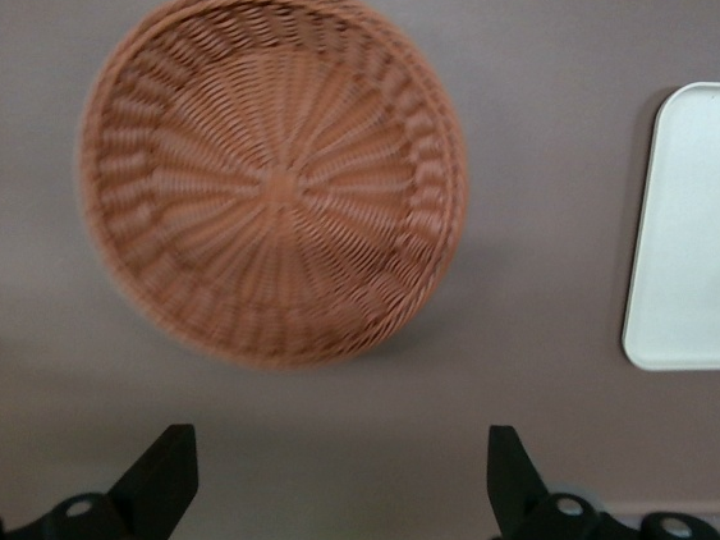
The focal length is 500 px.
depth of pixel [233, 357]
[centimetres] Format: JSON
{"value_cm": 41.5}
What's the camera's distance to pixel [496, 62] in centimetres? Format: JSON
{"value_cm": 41.2}
Compute the depth of pixel [22, 74] in camera coordinates. [centimetres] Format: JSON
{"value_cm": 41.2}
Depth to pixel [157, 520], please. [centimetres] Format: JSON
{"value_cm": 12.5}
How far away from the viewer does pixel [599, 159] sit in centimetres? Format: JSON
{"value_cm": 43.2}
Could you estimate how far pixel [33, 379] is from the camera in centimetres? Format: JSON
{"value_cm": 47.7}
how far is pixel [33, 379] from pixel [599, 159] in real life
[centimetres] Format: JSON
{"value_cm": 55.9}
What's the range from the camera to pixel [142, 174] in centimetres? Format: JSON
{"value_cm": 41.6}
